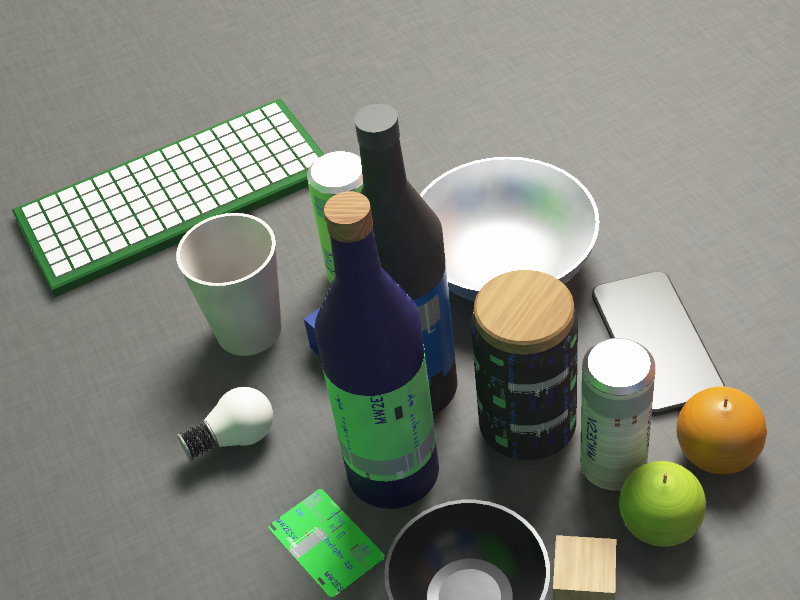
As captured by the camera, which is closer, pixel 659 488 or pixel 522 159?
pixel 659 488

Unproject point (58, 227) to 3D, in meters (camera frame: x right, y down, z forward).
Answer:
(-0.335, -0.071, 1.253)

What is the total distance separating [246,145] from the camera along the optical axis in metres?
1.31

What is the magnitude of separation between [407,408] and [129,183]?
19.24 inches

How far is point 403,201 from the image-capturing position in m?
0.92

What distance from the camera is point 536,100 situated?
133.8cm

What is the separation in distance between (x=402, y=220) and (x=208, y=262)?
26.7 centimetres

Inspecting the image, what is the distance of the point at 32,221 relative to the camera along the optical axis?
1263 millimetres

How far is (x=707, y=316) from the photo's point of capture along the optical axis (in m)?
1.12

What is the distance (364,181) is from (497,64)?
0.51m

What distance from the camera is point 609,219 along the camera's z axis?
1.21 metres

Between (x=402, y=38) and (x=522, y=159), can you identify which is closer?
(x=522, y=159)

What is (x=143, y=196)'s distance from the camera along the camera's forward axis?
1273 mm

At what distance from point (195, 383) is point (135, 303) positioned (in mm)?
121

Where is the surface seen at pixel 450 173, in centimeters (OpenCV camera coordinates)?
(4.7, -11.8, 119.4)

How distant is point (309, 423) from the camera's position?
3.568ft

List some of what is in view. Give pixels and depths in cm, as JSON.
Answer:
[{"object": "phone", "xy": [661, 331], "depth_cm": 110.7}, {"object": "can", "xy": [615, 411], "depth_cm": 93.2}]

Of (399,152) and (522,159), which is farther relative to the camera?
(522,159)
